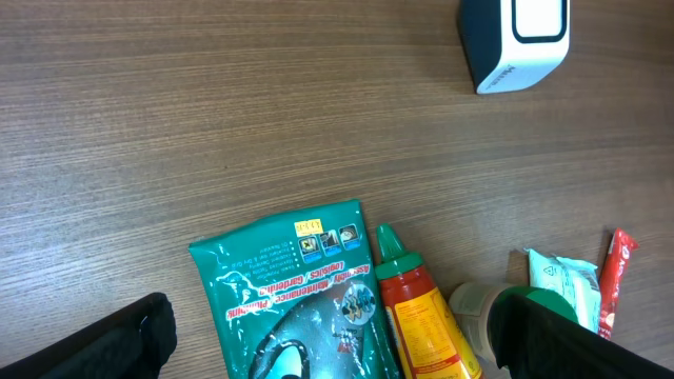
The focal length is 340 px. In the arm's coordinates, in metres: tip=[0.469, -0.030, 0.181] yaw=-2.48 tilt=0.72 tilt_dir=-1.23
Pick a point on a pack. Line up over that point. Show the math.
Pack: at (286, 270)
Going straight down, the gripper lands at: (274, 281)
Gap right in the image ≈ 0.009 m
Gap up in the image ≈ 0.008 m
Image right, in the arm's axes = (cos(yaw), sin(yaw)) = (cos(-2.48), sin(-2.48)) = (-0.789, -0.614)
Image up, in the arm's axes = (-sin(yaw), cos(yaw)) = (0.614, -0.789)
Move = gap right × image right + gap up × image up = 0.009 × (-0.789, -0.614) + 0.008 × (0.614, -0.789) = (-0.002, -0.012) m
Target = tip + move = (0.469, -0.030) + (-0.002, -0.012) = (0.467, -0.042) m
Distance to move = √((-0.002)² + (-0.012)²) = 0.012 m
Lined up to begin with (within 0.02 m)? 0.012 < 0.02, so yes
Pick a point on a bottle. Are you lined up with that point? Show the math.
Bottle: at (434, 347)
Going straight down, the gripper lands at: (274, 281)
Gap right in the image ≈ 0.118 m
Gap up in the image ≈ -0.047 m
Image right, in the arm's axes = (cos(yaw), sin(yaw)) = (cos(-2.48), sin(-2.48)) = (-0.789, -0.614)
Image up, in the arm's axes = (-sin(yaw), cos(yaw)) = (0.614, -0.789)
Move = gap right × image right + gap up × image up = 0.118 × (-0.789, -0.614) + (-0.047) × (0.614, -0.789) = (-0.122, -0.035) m
Target = tip + move = (0.469, -0.030) + (-0.122, -0.035) = (0.347, -0.065) m
Distance to move = √((-0.122)² + (-0.035)²) = 0.127 m
Lined up (within 0.02 m)? 0.127 ≥ 0.02, so no
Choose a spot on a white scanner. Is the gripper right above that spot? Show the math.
White scanner: at (513, 31)
Going straight down, the gripper lands at: (274, 281)
Gap right in the image ≈ 0.205 m
Gap up in the image ≈ 0.228 m
Image right, in the arm's axes = (cos(yaw), sin(yaw)) = (cos(-2.48), sin(-2.48)) = (-0.789, -0.614)
Image up, in the arm's axes = (-sin(yaw), cos(yaw)) = (0.614, -0.789)
Move = gap right × image right + gap up × image up = 0.205 × (-0.789, -0.614) + 0.228 × (0.614, -0.789) = (-0.022, -0.306) m
Target = tip + move = (0.469, -0.030) + (-0.022, -0.306) = (0.447, -0.336) m
Distance to move = √((-0.022)² + (-0.306)²) = 0.307 m
Lined up (within 0.02 m)? 0.307 ≥ 0.02, so no
